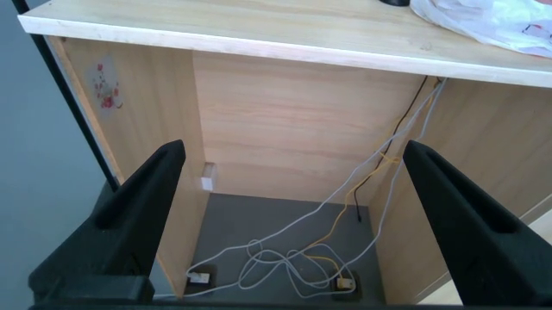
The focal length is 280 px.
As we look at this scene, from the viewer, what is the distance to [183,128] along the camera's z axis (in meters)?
0.84

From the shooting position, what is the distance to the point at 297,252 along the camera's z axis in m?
1.16

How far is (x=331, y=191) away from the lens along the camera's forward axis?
1.28m

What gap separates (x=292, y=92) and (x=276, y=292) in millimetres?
739

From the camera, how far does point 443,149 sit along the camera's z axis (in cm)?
81.0

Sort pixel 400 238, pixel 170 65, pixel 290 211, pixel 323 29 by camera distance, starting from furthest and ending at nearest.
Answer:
1. pixel 290 211
2. pixel 400 238
3. pixel 170 65
4. pixel 323 29

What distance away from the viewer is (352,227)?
4.103ft

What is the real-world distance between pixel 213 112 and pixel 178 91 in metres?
0.23

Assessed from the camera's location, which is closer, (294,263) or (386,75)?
(386,75)

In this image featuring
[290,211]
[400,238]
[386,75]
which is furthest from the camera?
[290,211]

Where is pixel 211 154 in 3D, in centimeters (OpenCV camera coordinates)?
(-25.7, -2.8, 114.2)

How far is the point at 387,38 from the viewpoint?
0.34 m

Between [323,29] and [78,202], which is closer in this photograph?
[323,29]

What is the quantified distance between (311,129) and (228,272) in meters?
0.63

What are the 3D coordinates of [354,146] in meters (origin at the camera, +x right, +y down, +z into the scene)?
(0.305, -0.057, 1.086)

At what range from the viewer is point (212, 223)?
3.969ft

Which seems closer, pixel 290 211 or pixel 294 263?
pixel 294 263

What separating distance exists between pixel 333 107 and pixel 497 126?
45.8cm

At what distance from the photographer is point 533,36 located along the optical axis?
0.34 metres

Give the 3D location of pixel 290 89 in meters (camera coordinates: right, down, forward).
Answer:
(0.048, -0.236, 0.918)

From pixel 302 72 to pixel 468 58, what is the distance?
58.9 cm

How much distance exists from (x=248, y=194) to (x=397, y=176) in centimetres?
64.3

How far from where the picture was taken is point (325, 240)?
1.21 metres
